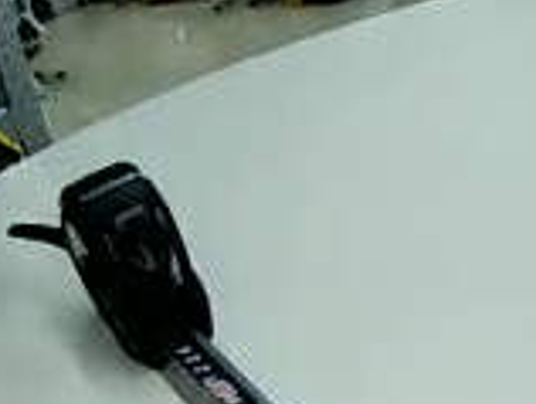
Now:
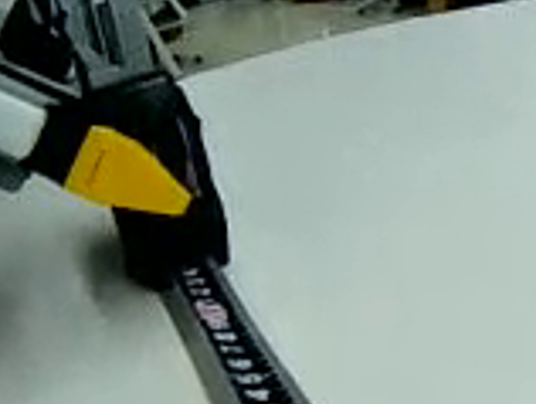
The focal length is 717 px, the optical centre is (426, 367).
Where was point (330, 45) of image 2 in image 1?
[214, 79]
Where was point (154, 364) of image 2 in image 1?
out of view
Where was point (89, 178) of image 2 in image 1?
moved
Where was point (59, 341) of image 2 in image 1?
out of view
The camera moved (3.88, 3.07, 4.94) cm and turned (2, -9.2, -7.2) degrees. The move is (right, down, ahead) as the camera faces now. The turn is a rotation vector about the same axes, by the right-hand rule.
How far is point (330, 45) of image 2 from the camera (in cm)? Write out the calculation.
Same point in image 1: (214, 79)
Lens distortion: too large to triangulate
Estimated depth ≈ 67.7 cm
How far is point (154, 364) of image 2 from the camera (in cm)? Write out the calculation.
Same point in image 1: out of view, so can't triangulate
Estimated depth ≈ 24.9 cm
